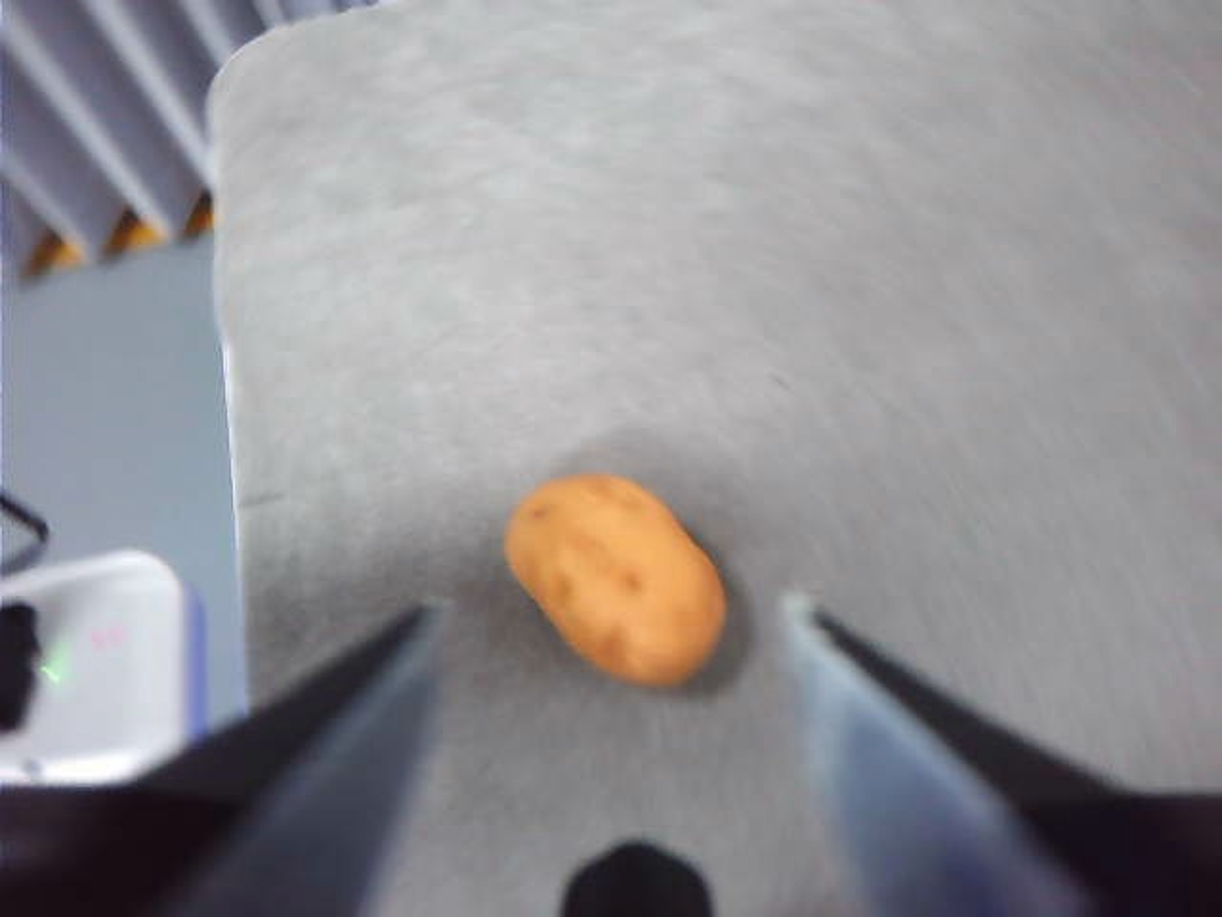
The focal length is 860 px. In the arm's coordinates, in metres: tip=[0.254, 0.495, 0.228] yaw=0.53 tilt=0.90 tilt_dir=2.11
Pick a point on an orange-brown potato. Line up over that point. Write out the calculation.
Orange-brown potato: at (615, 575)
Where the gripper would land: (624, 816)
Offset right in the image ~ -0.004 m
Offset up in the image ~ 0.070 m
Image right, in the arm's axes = (cos(yaw), sin(yaw)) = (cos(0.53), sin(0.53)) = (0.863, 0.506)
Image up, in the arm's axes = (-sin(yaw), cos(yaw)) = (-0.506, 0.863)
Move = offset right * image right + offset up * image up = -0.004 * (0.863, 0.506) + 0.070 * (-0.506, 0.863) = (-0.039, 0.058) m
Target = tip + move = (0.254, 0.495) + (-0.039, 0.058) = (0.215, 0.553) m
Length of the move = sqrt((-0.039)**2 + 0.058**2) = 0.070 m
Lined up already (within 0.02 m)? 0.070 >= 0.02, so no
